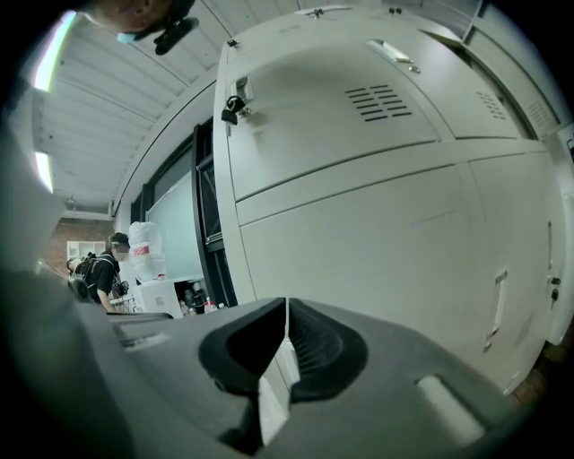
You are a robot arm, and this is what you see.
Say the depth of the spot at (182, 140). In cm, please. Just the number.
139
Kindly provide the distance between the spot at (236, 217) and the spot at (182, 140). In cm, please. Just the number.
224
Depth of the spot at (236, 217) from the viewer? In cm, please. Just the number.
16
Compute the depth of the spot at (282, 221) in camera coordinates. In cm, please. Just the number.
14
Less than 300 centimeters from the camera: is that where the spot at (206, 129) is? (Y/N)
Y
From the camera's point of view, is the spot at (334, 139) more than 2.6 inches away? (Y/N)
Y
